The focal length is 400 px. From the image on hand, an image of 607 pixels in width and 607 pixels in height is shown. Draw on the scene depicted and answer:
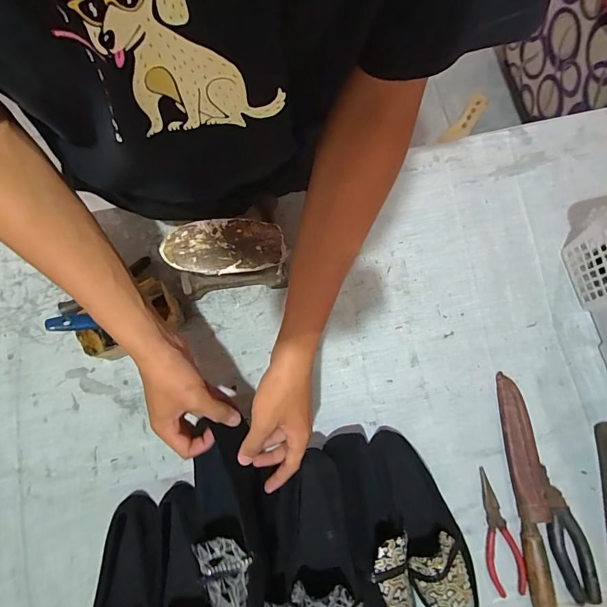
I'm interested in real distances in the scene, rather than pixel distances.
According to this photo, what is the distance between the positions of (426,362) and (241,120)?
0.425 meters

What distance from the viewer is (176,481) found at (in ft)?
1.784

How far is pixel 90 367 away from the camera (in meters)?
0.579

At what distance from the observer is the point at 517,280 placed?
1.986 feet

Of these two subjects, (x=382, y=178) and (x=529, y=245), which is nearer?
(x=382, y=178)

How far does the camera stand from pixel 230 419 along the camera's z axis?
434 mm

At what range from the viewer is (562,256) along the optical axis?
61.0cm

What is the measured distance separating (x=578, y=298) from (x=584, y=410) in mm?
167

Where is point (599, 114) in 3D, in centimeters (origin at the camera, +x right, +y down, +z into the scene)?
(49.5, -31.4, 65.1)

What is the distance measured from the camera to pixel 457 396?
56.6cm

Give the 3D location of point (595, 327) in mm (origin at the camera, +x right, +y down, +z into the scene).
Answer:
(441, 36, 585)

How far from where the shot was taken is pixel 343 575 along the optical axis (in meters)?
0.464

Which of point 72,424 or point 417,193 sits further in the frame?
point 417,193

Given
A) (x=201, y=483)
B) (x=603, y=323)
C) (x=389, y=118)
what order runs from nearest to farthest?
(x=389, y=118), (x=201, y=483), (x=603, y=323)

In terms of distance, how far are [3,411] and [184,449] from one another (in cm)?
32.3

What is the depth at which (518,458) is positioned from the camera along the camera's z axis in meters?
0.534

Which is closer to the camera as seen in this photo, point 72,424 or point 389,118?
point 389,118

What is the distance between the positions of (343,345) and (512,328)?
258 mm

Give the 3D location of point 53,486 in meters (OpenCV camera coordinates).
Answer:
(-0.338, 0.248, 0.543)

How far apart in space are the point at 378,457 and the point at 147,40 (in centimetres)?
49.9

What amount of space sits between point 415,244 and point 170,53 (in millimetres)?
460

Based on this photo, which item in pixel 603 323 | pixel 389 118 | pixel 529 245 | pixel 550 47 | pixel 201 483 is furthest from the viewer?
pixel 550 47

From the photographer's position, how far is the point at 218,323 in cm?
59.5
